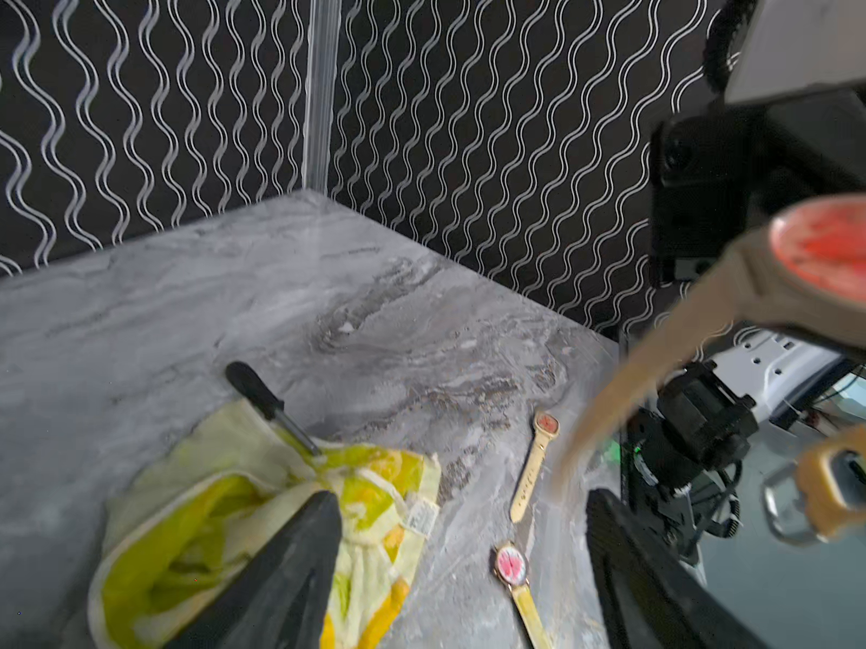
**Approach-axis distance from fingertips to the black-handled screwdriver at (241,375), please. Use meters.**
approximately 0.248 meters

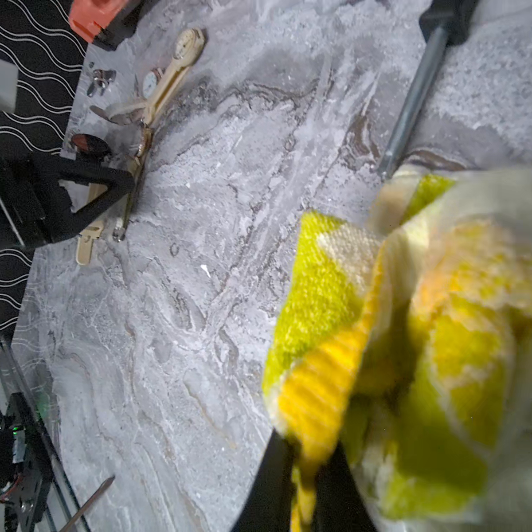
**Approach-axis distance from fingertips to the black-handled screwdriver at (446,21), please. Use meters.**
approximately 0.098 meters

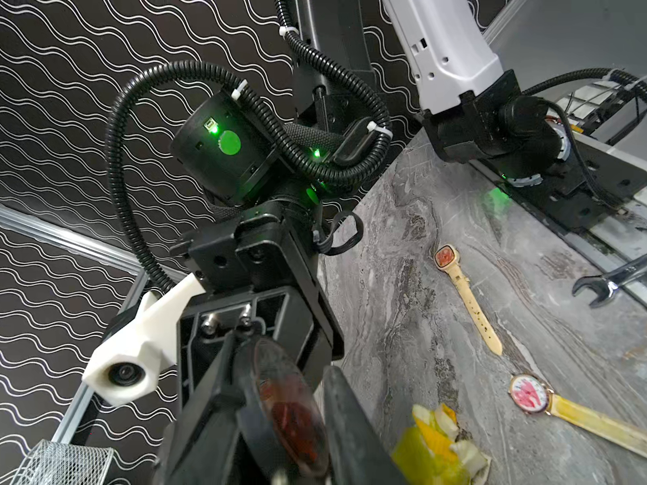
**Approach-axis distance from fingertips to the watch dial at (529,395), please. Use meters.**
approximately 0.100 meters

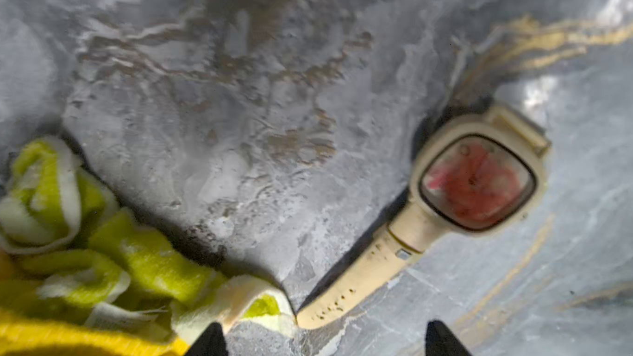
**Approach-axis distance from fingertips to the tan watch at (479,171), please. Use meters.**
approximately 0.020 meters

